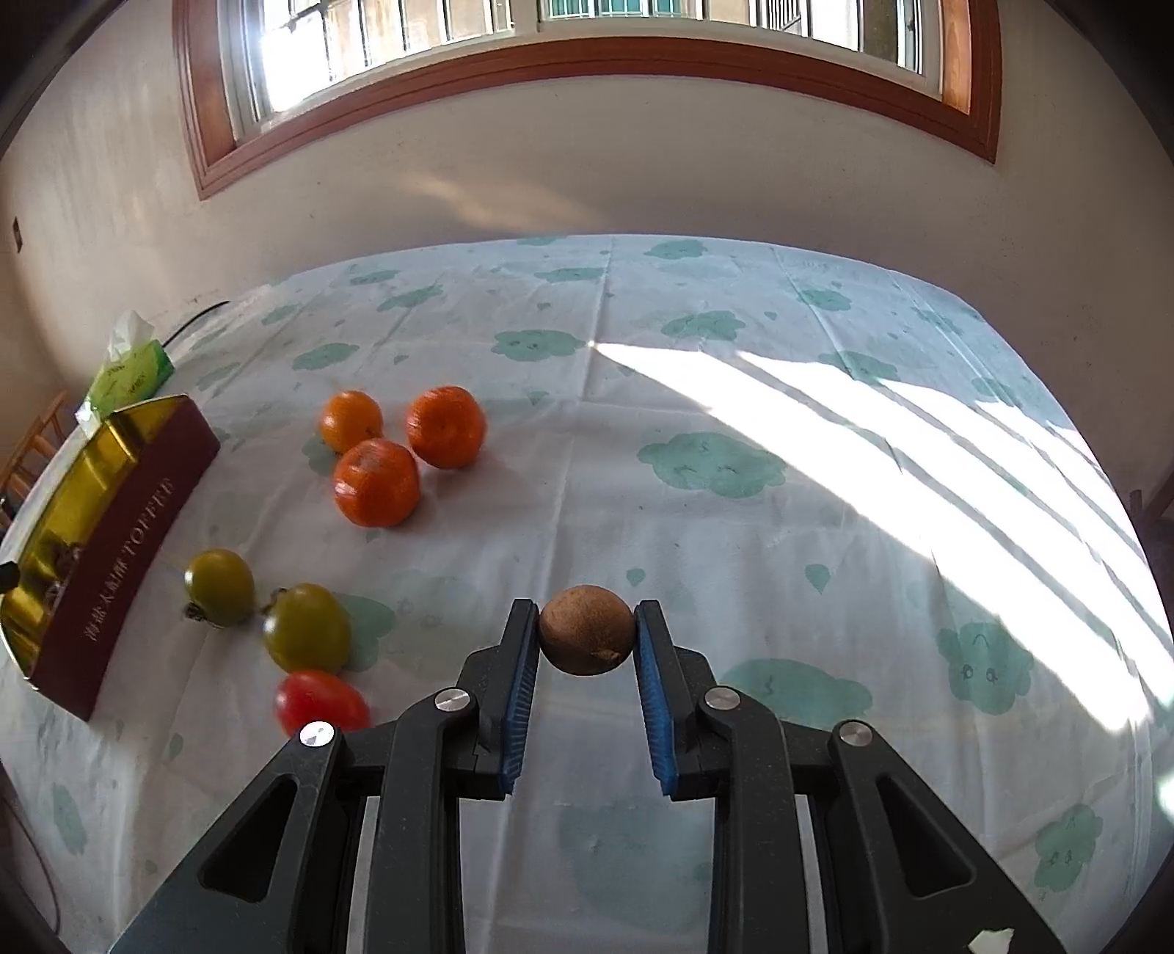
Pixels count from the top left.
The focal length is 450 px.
Question: The small tan round fruit at (585,624) width? Report lengths in centimeters. Format: JSON
Answer: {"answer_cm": 2.3}

Question: Order the cloth and the red tomato by distance to the camera: which is closest? Format: JSON
Answer: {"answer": "red tomato"}

Question: what depth is the small tan round fruit at (585,624) at
Report lengths in centimeters. Format: JSON
Answer: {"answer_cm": 10.3}

